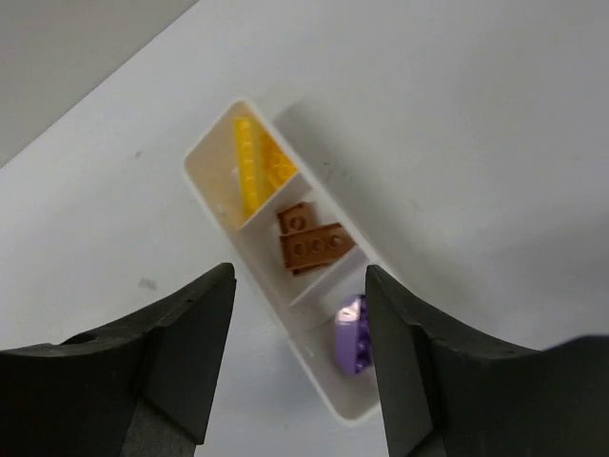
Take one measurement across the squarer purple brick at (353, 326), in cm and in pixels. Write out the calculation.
True span: about 6.0 cm
Edge pixels: (353, 296), (353, 374)
Span in the image = 374 - 296 = 78 px
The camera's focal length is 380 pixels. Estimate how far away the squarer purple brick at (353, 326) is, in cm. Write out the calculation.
Distance = focal length * true span / span in the image = 380 * 6.0 / 78 = 29.2 cm
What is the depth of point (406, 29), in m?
0.340
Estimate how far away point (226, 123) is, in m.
0.351
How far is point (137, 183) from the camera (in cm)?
47.3
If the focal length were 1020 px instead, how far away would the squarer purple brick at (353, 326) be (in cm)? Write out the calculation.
Distance = focal length * true span / span in the image = 1020 * 6.0 / 78 = 78.5 cm
